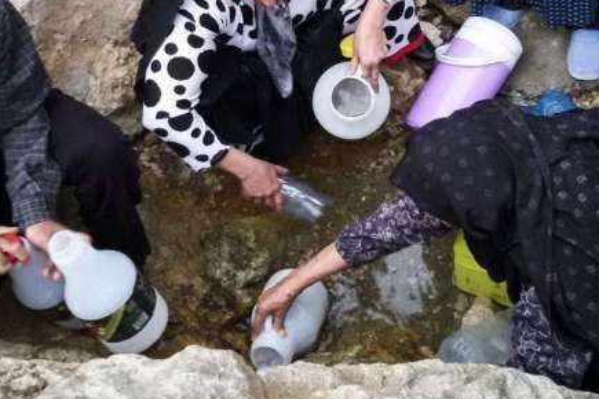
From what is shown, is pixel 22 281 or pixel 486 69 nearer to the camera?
pixel 22 281

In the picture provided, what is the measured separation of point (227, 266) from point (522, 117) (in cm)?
131

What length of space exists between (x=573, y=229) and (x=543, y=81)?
157 centimetres

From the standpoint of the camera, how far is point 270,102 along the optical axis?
3174mm

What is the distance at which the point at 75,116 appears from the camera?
106 inches

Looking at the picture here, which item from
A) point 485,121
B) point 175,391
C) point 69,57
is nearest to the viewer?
point 175,391

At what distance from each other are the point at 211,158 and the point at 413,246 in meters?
0.77

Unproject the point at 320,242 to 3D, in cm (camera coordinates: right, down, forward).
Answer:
(7, 15, 325)

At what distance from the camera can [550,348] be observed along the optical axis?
87.9 inches

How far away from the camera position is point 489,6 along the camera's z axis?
11.6ft

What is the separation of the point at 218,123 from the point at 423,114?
764 millimetres

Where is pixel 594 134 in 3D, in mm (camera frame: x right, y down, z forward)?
(674, -150, 2153)

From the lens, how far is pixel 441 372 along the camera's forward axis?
6.55 feet

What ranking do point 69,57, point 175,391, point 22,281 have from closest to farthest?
point 175,391 < point 22,281 < point 69,57

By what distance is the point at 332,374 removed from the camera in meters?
2.05

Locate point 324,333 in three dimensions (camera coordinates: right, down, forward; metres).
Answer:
(0.08, 0.43, 3.03)

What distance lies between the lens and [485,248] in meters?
2.27

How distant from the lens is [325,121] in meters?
3.15

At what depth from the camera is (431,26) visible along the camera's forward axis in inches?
147

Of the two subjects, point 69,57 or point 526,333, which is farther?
point 69,57

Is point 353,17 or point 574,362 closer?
point 574,362

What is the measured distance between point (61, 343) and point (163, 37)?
98 centimetres

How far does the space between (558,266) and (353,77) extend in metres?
1.21
